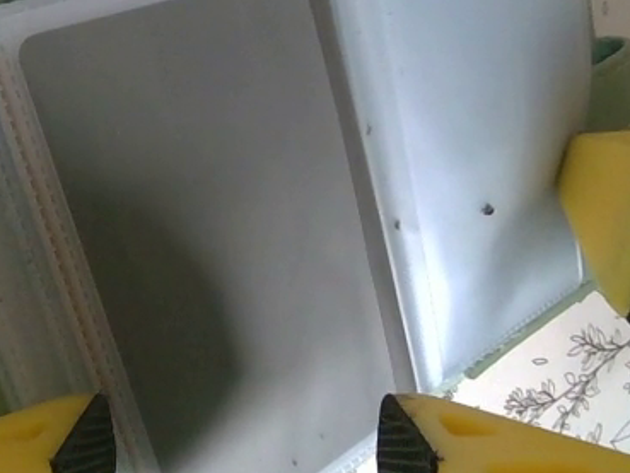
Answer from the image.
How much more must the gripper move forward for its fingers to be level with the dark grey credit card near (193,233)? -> I'd say 20 mm.
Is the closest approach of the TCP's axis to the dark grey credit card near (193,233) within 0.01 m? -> no
